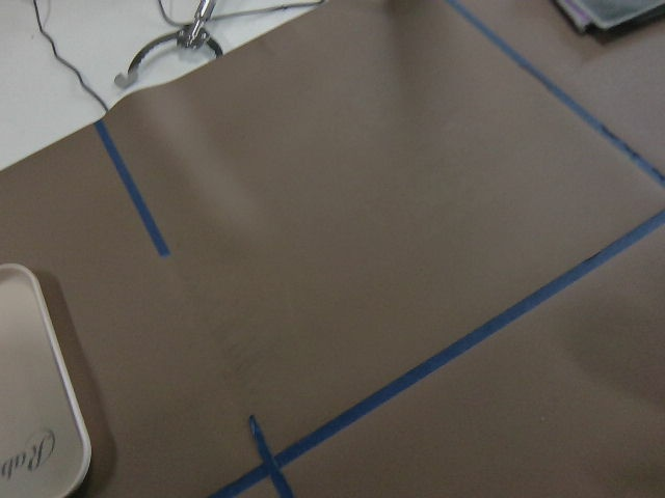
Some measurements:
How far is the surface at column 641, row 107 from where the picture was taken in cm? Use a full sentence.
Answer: Measured from the camera, the surface at column 641, row 107 is 49.8 cm away.
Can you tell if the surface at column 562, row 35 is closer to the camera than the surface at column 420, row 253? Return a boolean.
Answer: false
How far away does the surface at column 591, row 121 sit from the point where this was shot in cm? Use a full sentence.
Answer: Along the camera's viewing axis, the surface at column 591, row 121 is 49.4 cm out.
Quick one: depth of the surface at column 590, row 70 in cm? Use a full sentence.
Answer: From the lens, the surface at column 590, row 70 is about 52.2 cm away.
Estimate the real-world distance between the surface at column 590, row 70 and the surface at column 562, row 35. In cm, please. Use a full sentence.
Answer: The surface at column 590, row 70 and the surface at column 562, row 35 sit about 5.9 cm from each other.
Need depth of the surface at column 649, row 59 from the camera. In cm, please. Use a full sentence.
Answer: The estimated depth of the surface at column 649, row 59 from the camera is 52.4 cm.
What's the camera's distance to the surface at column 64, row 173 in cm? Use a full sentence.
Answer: The estimated depth of the surface at column 64, row 173 from the camera is 53.2 cm.
